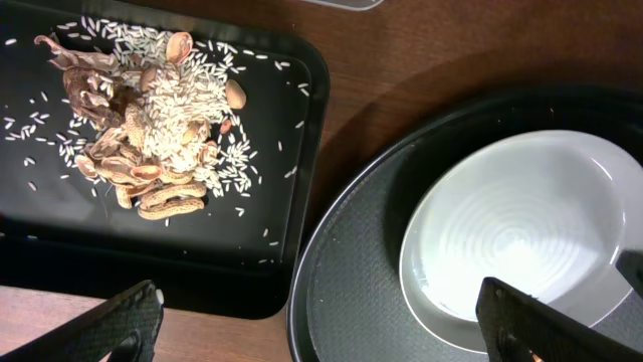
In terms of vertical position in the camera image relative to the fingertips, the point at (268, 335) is further down.
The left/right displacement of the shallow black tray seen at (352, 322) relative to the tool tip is 2.7cm right.
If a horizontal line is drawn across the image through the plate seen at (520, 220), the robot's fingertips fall below it.
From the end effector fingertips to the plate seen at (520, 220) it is 22.2cm.
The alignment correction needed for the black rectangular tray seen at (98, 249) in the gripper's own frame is 17.4cm left and 8.6cm down.
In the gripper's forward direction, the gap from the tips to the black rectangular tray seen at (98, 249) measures 13.2cm.
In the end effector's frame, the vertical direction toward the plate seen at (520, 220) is down.
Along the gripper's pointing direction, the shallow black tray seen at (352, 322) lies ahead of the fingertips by 12.9cm.
